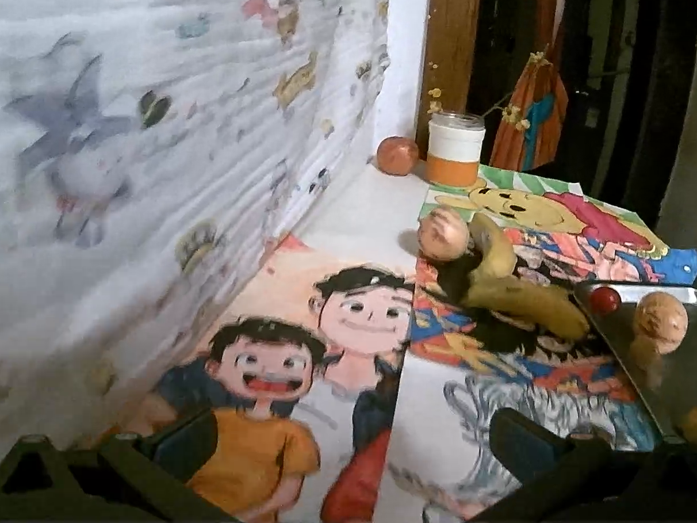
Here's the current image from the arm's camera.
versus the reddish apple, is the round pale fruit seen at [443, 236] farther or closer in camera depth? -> Closer.
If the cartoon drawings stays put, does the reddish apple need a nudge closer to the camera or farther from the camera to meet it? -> Closer.
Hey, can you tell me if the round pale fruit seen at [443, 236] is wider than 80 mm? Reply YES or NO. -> NO.
